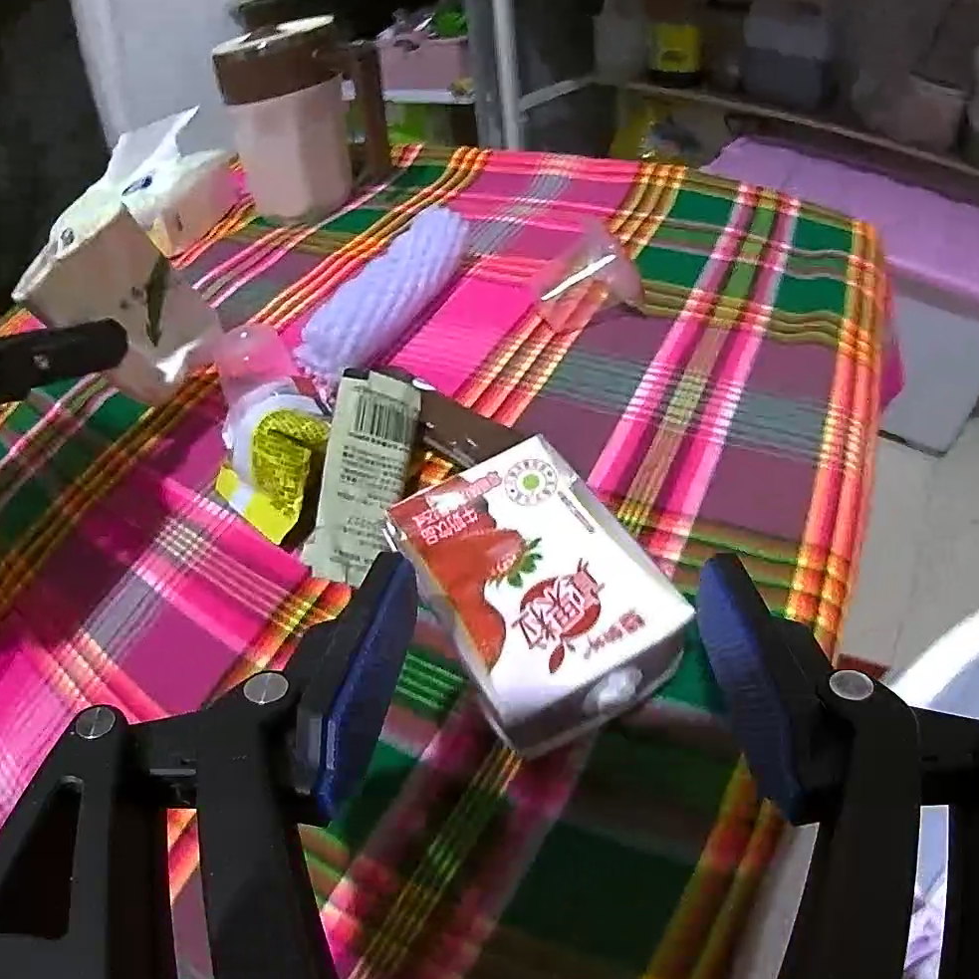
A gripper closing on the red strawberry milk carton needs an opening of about 5.0 cm.
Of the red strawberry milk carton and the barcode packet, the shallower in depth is the red strawberry milk carton.
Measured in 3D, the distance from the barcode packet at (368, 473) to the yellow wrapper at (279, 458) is 3.2 cm.
